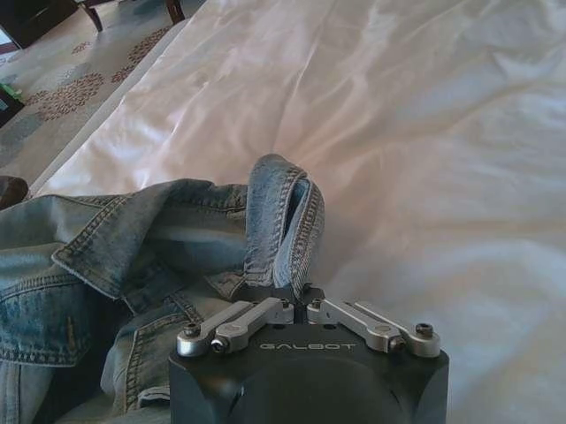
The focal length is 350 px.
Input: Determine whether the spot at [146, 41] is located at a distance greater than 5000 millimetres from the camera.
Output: Nope.
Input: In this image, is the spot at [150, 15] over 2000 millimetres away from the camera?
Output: Yep.
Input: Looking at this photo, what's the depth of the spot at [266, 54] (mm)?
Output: 707 millimetres.
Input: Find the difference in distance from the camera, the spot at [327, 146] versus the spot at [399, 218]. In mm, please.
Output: 113 millimetres.
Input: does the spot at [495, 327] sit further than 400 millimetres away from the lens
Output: Nope.
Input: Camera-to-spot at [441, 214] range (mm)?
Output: 384 millimetres.
